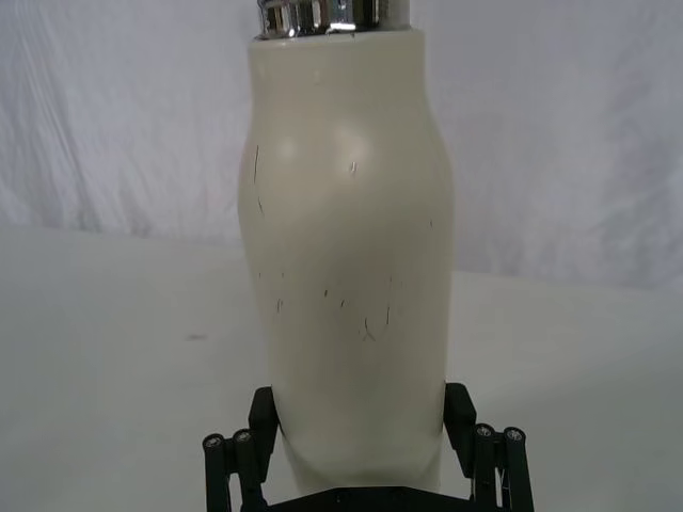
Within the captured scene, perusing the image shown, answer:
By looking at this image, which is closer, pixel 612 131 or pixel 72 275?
pixel 612 131

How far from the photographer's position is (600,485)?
0.21 metres

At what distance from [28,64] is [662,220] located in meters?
0.81

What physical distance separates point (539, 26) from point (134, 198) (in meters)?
0.56

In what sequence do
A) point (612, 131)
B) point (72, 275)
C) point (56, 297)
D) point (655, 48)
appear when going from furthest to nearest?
point (72, 275) → point (56, 297) → point (612, 131) → point (655, 48)

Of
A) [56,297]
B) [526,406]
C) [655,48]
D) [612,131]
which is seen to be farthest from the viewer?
[56,297]

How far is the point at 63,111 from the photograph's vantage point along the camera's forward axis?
0.60 m

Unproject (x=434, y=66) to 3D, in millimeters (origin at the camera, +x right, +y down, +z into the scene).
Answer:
(85, -187, 398)

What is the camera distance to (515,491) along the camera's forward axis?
5.18 inches

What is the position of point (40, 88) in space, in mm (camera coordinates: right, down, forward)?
(-440, -252, 600)

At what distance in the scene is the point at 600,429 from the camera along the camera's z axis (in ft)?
0.80

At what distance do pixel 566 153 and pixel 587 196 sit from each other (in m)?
0.05

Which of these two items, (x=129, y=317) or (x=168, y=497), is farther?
(x=129, y=317)

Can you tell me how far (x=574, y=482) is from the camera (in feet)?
0.71

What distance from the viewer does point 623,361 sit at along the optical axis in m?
0.29

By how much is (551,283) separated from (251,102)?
0.38 meters

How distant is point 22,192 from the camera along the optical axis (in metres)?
0.72

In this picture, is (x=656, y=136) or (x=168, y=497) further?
(x=656, y=136)

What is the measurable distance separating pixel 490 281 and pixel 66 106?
0.62 meters

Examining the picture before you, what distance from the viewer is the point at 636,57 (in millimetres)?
344

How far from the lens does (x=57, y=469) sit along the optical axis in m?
0.25

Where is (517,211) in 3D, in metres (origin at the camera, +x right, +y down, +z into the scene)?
(0.177, -0.053, 0.434)

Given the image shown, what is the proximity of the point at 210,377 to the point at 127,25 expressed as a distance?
1.482 feet
